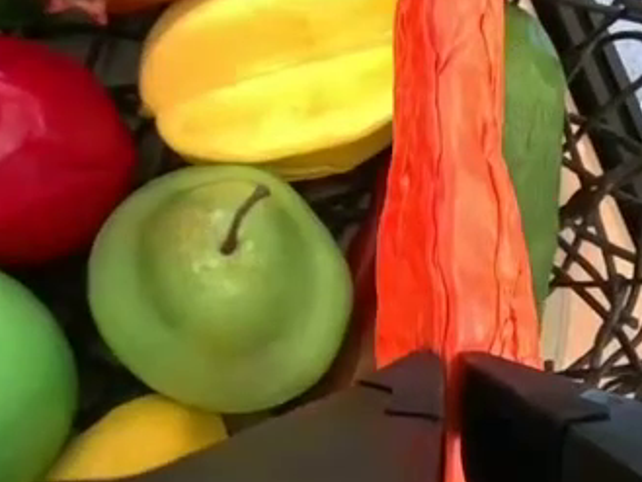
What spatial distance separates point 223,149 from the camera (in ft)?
0.64

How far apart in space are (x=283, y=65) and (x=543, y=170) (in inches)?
3.31

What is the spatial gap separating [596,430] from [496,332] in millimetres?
47

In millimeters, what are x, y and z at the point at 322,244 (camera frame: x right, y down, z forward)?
(1, 1, 179)

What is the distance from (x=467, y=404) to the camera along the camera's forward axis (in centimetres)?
9.1

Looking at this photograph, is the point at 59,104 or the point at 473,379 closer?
the point at 473,379

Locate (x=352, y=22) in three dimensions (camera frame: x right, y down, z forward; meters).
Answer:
(0.010, -0.064, 0.188)

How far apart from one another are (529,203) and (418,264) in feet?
0.30

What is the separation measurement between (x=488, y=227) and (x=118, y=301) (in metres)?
0.10

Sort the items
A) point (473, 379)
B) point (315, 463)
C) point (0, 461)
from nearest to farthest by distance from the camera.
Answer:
point (315, 463) → point (473, 379) → point (0, 461)

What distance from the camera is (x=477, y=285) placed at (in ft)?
0.35

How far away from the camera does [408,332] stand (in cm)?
11.2

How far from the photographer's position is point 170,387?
17.5 cm

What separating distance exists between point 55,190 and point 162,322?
49 millimetres

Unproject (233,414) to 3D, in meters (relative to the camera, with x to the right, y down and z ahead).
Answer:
(-0.025, 0.051, 0.187)

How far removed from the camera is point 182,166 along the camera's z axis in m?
0.21

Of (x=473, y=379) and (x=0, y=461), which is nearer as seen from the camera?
(x=473, y=379)

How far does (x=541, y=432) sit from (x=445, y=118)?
65 mm

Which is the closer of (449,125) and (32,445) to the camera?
(449,125)

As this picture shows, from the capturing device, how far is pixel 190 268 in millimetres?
161

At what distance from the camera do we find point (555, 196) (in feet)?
0.64

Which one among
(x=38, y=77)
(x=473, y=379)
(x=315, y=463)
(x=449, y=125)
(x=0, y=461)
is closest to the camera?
(x=315, y=463)

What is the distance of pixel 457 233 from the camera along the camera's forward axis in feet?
0.35
